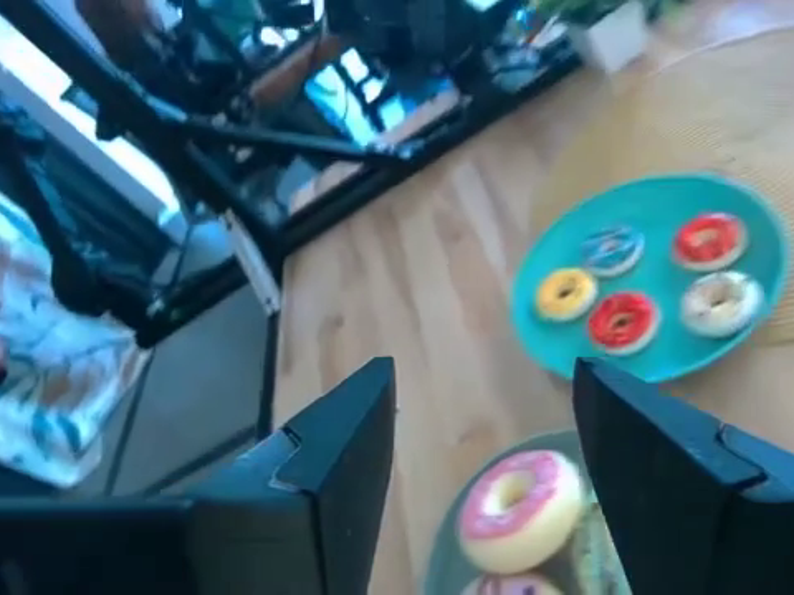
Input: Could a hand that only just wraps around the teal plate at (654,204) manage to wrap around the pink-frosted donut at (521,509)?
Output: Yes
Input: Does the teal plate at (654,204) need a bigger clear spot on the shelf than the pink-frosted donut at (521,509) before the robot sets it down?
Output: Yes
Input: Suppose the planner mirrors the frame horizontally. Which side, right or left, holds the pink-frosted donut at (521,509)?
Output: Left
